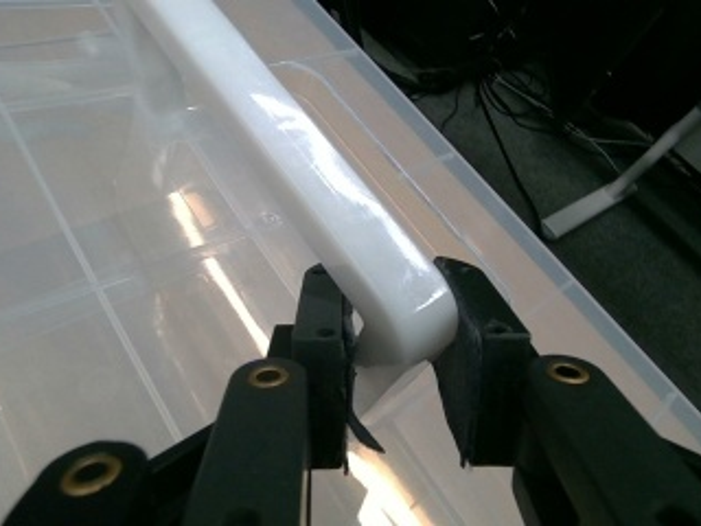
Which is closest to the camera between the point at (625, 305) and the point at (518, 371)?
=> The point at (518, 371).
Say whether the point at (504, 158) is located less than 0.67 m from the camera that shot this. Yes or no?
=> No.
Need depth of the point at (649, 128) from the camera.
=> Approximately 1.67 m.
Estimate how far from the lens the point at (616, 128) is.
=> Approximately 1.71 m.
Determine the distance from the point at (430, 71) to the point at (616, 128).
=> Approximately 0.73 m.
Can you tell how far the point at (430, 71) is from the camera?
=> Approximately 1.59 m.
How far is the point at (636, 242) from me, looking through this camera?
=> Approximately 1.47 m.
